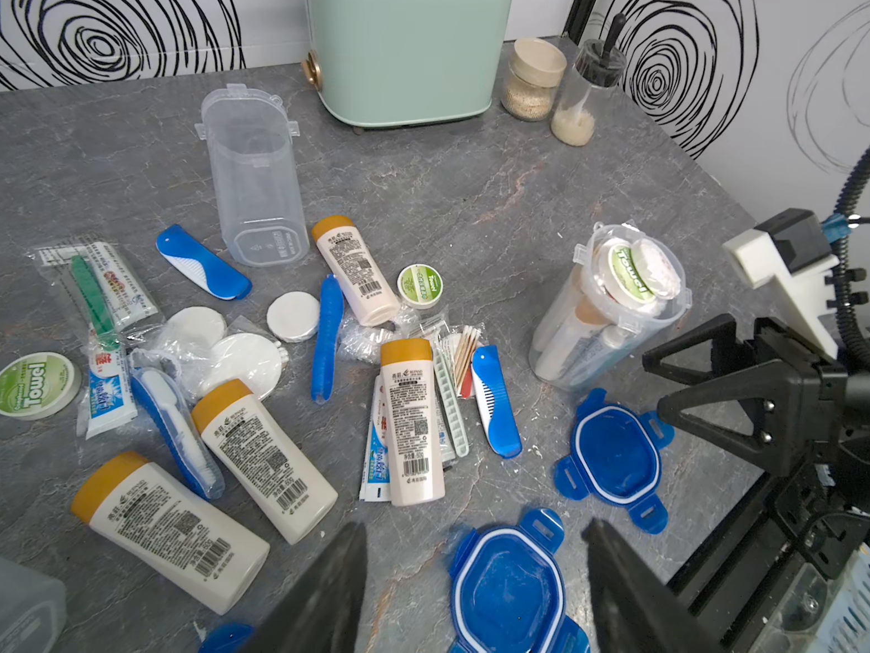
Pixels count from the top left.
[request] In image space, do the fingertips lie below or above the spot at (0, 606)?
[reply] Above
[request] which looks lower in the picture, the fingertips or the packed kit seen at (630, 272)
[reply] The fingertips
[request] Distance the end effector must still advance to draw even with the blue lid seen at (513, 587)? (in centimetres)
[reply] Approximately 10.3 centimetres
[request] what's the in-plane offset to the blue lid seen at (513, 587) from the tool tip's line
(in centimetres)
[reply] Right 3.0 centimetres; down 20.3 centimetres
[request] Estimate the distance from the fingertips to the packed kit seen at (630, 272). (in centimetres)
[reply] Approximately 21.4 centimetres
